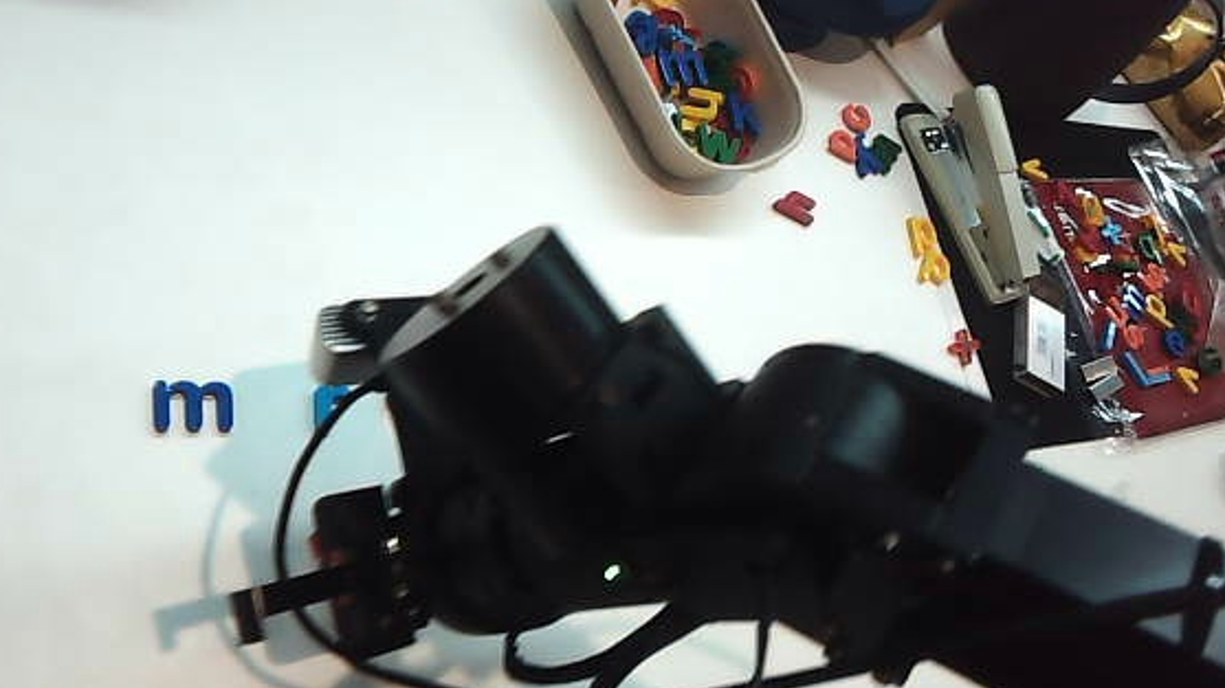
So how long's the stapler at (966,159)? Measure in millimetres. 146 millimetres
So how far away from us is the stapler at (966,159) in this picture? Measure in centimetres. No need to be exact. 77 centimetres
